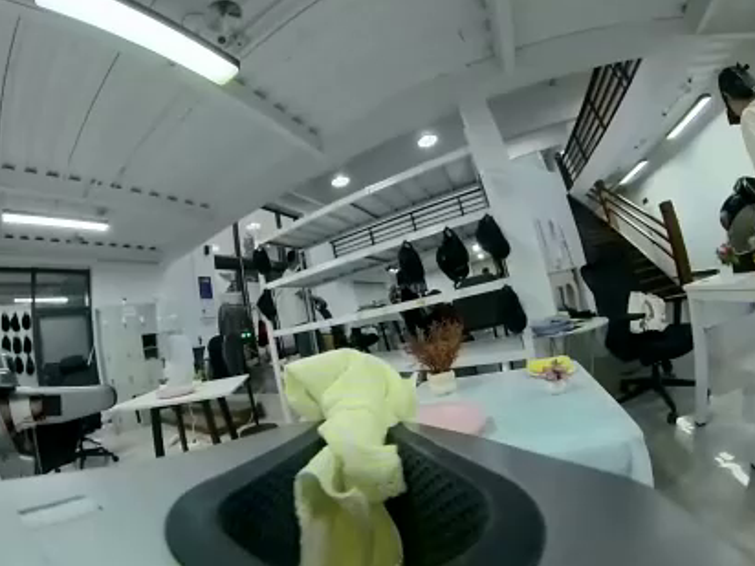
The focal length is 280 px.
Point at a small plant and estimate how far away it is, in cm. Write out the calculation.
Pixel: (437, 350)
Edge pixels: (420, 362), (462, 326)
Span in the image = sqrt((462 - 420)^2 + (362 - 326)^2) = 55 px
Physical span ≈ 19.9 cm
Distance from the camera = focal length * physical span / span in the image = 280 * 19.9 / 55 = 101.3 cm
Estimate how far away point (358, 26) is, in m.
1.512
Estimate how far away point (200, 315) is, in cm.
479.8
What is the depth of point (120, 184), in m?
2.359
